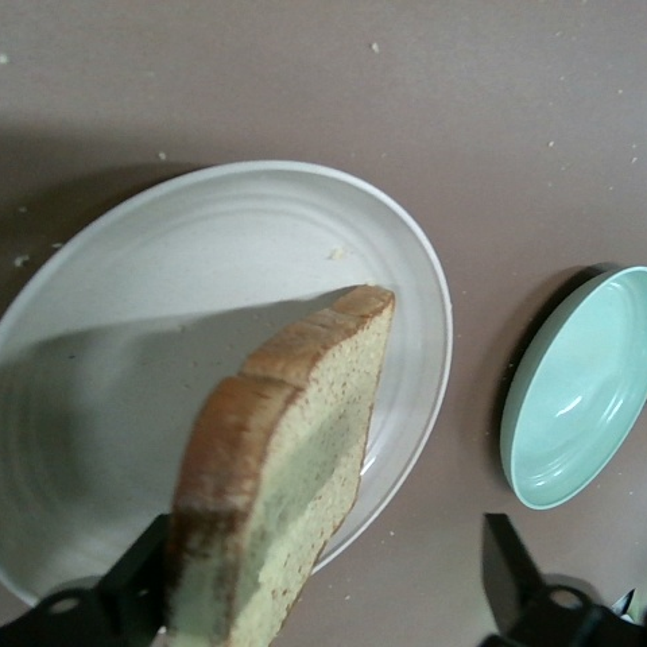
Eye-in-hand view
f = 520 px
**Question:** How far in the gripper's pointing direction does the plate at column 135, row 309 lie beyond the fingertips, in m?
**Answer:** 0.018

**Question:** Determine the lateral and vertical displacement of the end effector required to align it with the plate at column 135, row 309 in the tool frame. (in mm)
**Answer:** left 69; up 68

